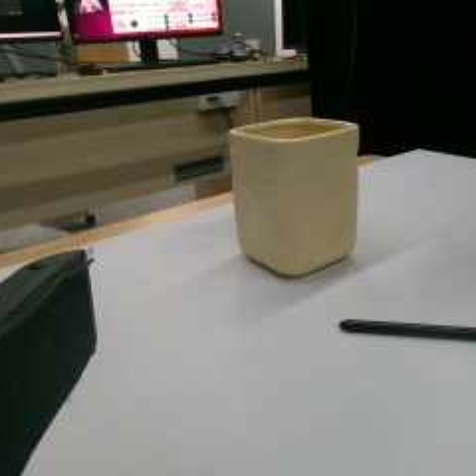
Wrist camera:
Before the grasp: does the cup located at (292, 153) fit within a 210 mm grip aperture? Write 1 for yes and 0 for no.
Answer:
1
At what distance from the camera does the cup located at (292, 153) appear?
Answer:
29.2 cm from the camera.
